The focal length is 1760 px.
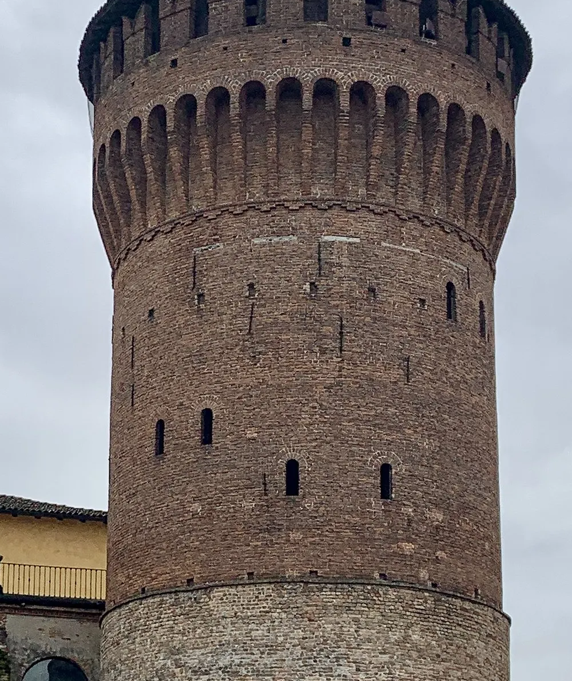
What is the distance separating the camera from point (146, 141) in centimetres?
3137

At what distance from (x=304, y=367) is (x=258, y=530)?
111 inches

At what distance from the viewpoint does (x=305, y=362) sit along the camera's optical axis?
95.0 ft

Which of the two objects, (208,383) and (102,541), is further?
(102,541)

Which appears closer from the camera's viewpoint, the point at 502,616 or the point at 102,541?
the point at 502,616

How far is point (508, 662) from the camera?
1183 inches

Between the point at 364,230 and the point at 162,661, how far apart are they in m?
7.93

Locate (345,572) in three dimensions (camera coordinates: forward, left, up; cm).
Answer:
(2793, -95, -369)

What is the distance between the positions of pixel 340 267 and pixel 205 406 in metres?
3.24

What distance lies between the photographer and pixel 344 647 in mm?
27479

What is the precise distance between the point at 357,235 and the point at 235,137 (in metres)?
2.72

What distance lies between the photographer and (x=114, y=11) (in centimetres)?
3268

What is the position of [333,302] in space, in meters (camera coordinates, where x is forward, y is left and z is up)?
(29.29, -0.78, 0.62)

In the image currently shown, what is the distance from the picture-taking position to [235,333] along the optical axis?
29.4 metres

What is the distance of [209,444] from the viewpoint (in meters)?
29.1

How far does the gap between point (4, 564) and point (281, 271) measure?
524 inches

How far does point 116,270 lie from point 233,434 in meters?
5.17

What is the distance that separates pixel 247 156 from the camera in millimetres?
30310

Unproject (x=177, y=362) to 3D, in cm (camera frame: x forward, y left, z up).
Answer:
(2994, 184, -38)

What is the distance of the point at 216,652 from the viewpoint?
27.9 meters
